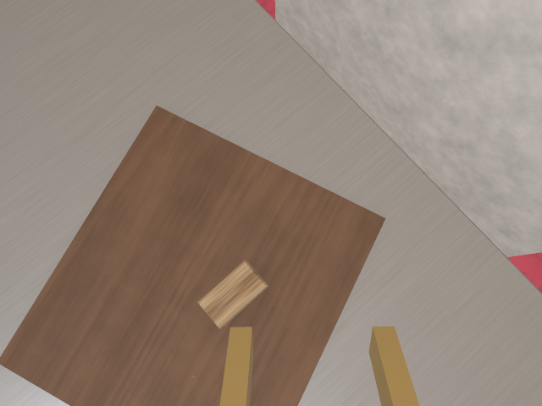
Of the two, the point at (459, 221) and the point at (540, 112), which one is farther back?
The more distant is the point at (540, 112).

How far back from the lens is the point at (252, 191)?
Estimated at 0.434 meters.

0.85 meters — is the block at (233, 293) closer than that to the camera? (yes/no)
Yes.

